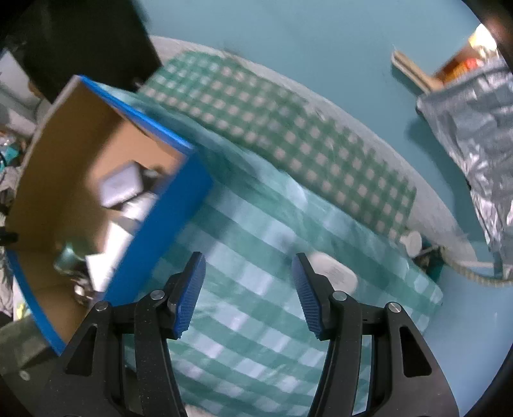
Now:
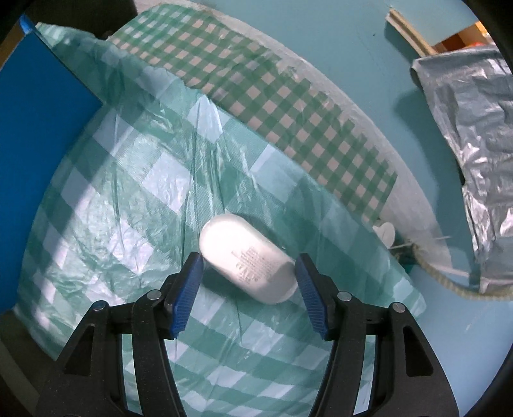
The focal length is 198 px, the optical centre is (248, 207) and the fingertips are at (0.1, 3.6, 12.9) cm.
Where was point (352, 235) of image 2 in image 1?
[384, 253]
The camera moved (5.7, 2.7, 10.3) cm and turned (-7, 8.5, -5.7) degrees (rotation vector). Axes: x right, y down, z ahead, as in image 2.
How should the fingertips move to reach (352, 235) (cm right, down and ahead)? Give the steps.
Match in image 1: (384, 253)
Lens distortion: too large to triangulate
Depth ≈ 15.2 cm
Right of the camera ≈ 9.0 cm
Down from the camera ≈ 2.4 cm
Offset = (right, down, depth) − fingertips = (9.0, 2.4, 15.2) − (0.1, 3.6, 12.9) = (8.9, -1.2, 2.3) cm
If I closed now, would that point be between the fingertips? no
